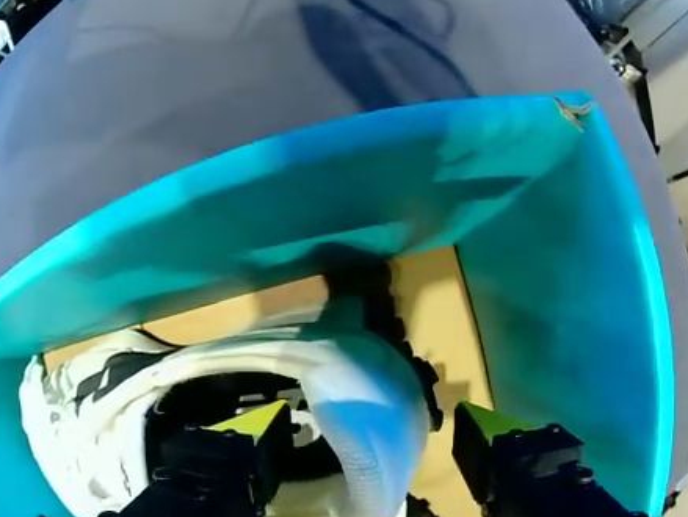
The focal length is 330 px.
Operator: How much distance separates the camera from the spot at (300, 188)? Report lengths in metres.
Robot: About 0.071m.
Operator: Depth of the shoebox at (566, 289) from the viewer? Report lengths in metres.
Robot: I'd estimate 0.085m.
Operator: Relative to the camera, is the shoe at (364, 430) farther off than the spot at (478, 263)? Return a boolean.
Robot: false
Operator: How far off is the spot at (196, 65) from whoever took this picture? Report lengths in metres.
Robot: Looks like 0.228m.
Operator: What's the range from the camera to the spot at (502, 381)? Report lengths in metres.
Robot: The camera is 0.156m from the spot at (502, 381).
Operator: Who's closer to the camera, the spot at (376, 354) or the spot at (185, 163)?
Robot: The spot at (376, 354) is nearer.
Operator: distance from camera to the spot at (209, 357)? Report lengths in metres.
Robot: The spot at (209, 357) sits about 0.105m away.
